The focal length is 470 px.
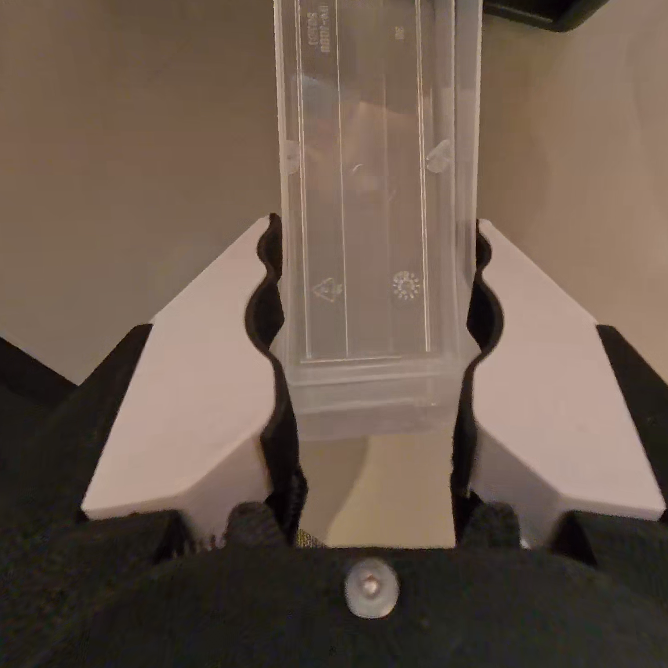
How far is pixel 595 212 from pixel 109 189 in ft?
0.787

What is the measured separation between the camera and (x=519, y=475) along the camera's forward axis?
2.68 inches

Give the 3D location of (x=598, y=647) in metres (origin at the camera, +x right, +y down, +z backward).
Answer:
(0.026, 0.030, -0.048)

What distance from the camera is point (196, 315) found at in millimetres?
96

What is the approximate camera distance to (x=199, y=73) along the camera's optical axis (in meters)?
0.211

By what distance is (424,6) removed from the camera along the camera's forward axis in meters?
0.138

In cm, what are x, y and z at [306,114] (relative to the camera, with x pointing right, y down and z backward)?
(-0.9, -7.3, -14.6)

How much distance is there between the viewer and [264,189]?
224 millimetres

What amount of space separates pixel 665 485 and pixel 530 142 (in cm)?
19.3

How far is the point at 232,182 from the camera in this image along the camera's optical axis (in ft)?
0.734

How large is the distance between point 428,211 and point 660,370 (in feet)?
0.572

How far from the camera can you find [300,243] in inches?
5.99

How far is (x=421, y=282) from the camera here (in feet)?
0.504

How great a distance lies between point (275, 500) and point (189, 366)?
187 mm

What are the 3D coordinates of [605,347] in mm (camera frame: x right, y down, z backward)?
(50, 2, -83)

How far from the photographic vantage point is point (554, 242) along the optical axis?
8.75 inches
